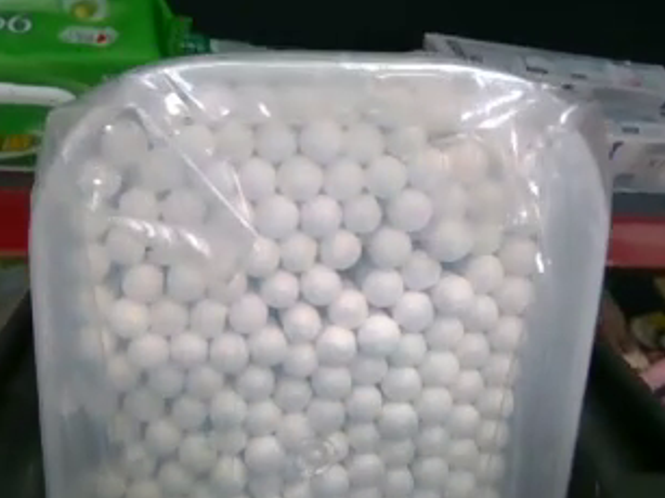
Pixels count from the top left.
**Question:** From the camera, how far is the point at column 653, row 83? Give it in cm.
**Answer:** 58.6 cm

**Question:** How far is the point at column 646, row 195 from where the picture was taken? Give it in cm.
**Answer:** 57.5 cm

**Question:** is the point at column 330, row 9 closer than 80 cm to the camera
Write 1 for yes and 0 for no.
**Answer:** 1

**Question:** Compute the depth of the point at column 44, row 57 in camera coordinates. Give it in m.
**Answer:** 0.315 m

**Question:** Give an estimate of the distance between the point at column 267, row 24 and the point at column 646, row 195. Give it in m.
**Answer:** 0.329 m

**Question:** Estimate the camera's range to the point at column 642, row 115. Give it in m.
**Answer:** 0.542 m

